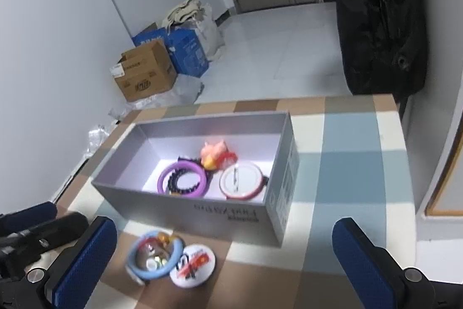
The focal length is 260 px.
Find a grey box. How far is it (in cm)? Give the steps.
Location: (261, 137)
Edges: (187, 232), (203, 115)
Size in pixels = sqrt((203 - 187)**2 + (232 - 115)**2) = 118 px
Real size ~ 11.3 cm
Depth = focal length * real size / size in pixels = 260 * 11.3 / 118 = 24.9 cm
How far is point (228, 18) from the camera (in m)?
2.380
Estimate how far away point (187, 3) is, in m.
1.364
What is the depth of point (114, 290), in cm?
20.0
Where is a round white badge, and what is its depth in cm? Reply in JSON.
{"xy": [196, 266], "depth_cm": 19.4}
